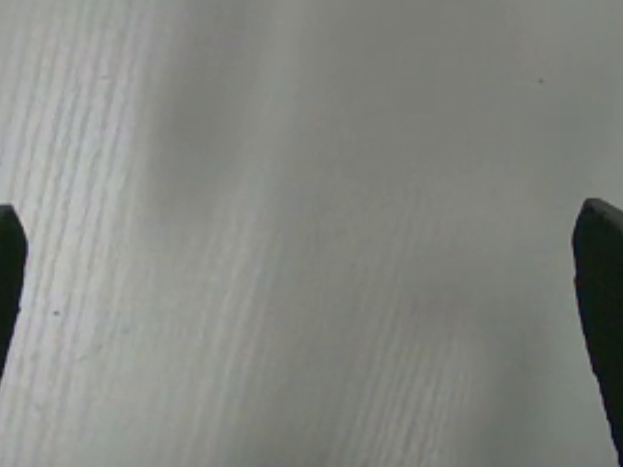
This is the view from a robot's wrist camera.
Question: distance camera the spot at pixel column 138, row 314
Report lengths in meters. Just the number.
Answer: 0.303

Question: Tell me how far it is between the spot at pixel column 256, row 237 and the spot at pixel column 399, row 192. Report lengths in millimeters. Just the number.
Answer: 49

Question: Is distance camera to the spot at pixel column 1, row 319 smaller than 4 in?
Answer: No

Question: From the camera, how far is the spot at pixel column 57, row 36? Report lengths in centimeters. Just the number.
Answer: 28.4

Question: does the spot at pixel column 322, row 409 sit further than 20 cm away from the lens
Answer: Yes

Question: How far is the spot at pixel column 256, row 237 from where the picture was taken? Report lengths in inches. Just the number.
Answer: 11.9

